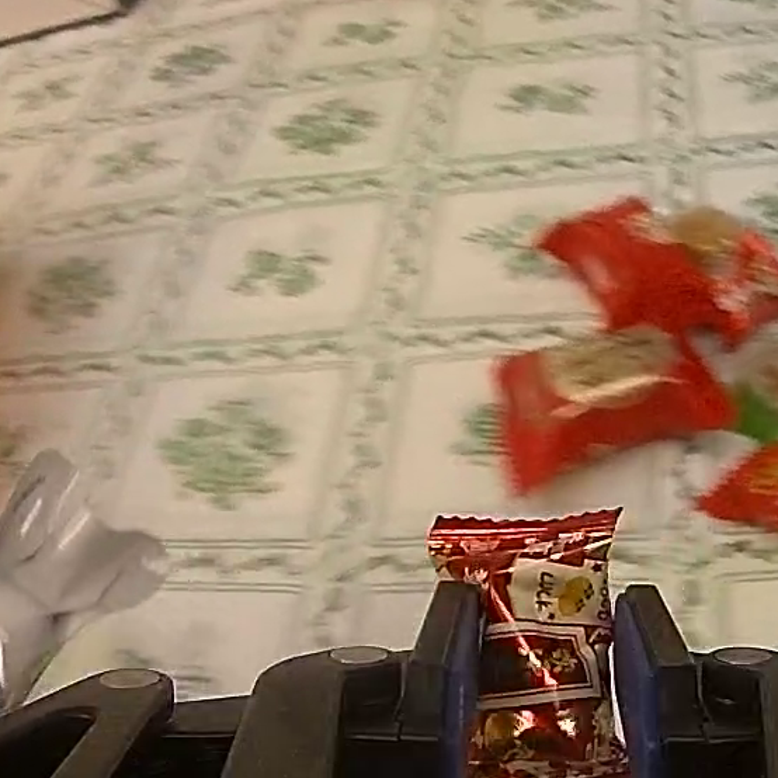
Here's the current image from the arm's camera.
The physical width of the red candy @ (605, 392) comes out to 33 mm.
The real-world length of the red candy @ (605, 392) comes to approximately 62 mm.
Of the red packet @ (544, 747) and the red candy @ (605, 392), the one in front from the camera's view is the red packet.
